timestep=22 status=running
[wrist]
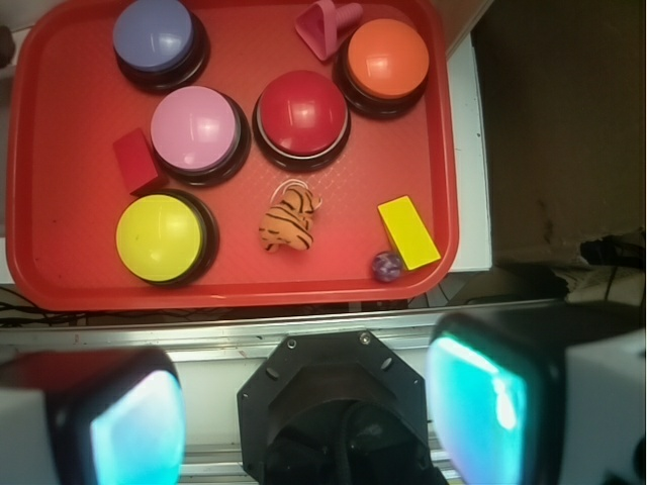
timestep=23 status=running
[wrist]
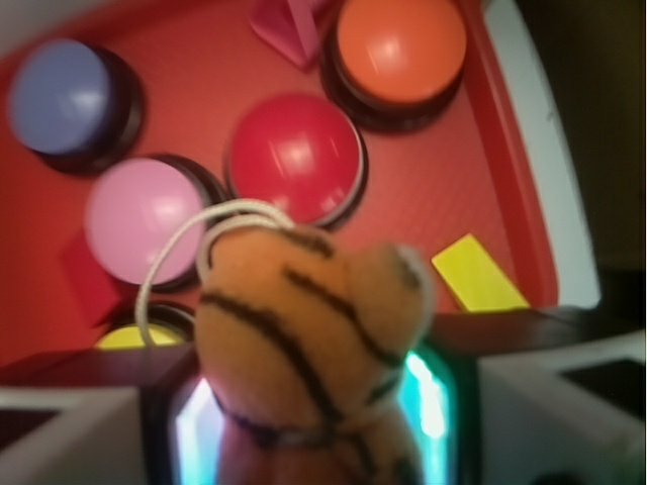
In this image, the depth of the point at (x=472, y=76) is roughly 19 cm.
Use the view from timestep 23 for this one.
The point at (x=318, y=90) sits 21 cm from the camera.
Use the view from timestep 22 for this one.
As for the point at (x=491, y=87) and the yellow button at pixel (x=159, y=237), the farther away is the point at (x=491, y=87).
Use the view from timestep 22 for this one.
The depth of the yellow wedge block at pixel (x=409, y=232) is 29 cm.
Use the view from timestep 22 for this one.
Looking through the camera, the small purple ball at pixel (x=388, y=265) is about 28 cm away.
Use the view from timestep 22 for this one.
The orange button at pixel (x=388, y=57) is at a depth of 27 cm.
